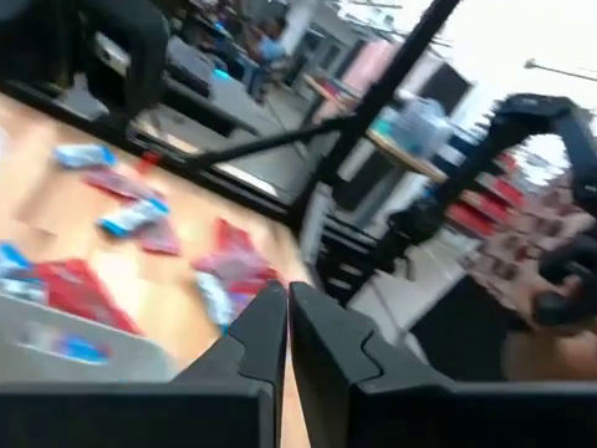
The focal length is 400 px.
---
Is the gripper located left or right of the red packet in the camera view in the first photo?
right
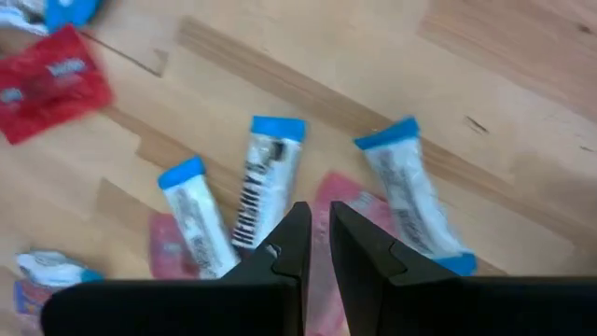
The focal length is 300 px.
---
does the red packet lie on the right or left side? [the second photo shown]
left
